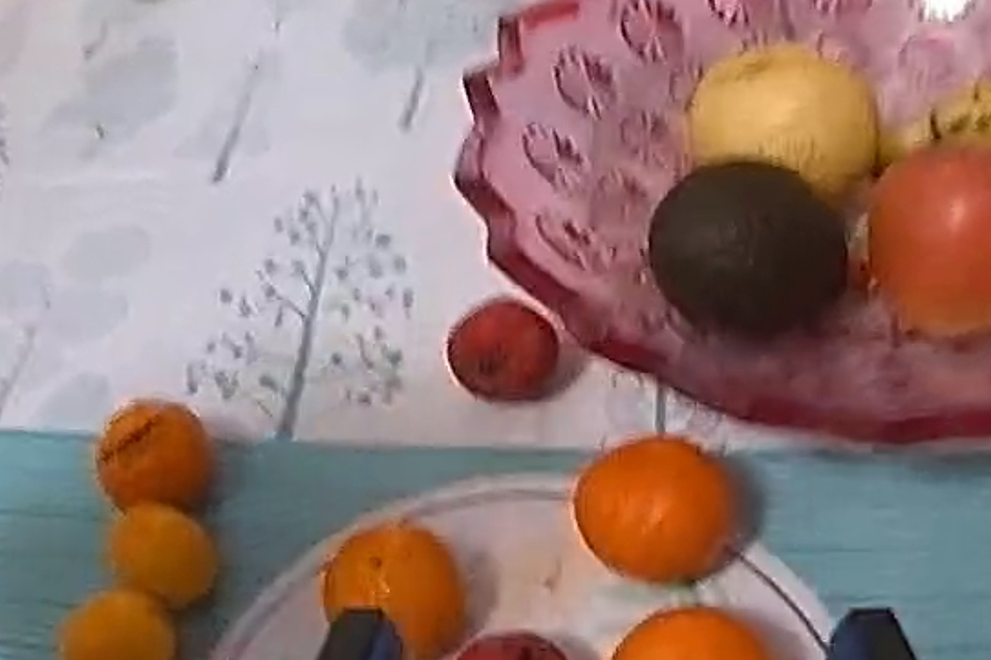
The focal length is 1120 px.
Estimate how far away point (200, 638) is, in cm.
32.3
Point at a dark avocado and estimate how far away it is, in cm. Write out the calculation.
Position in the image: (746, 245)
Edges: (648, 249), (847, 249)
Size in pixels = 847 - 648 = 199 px
Physical size ≈ 6.0 cm
Distance = focal length × physical size / size in pixels = 1120 × 6.0 / 199 = 33.8 cm
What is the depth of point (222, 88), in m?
0.506
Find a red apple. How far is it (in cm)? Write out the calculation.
Position in the image: (969, 220)
Edges: (969, 141), (969, 335)
Size in pixels = 335 - 141 = 194 px
Physical size ≈ 6.3 cm
Distance = focal length × physical size / size in pixels = 1120 × 6.3 / 194 = 36.4 cm
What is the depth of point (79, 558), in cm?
34.5
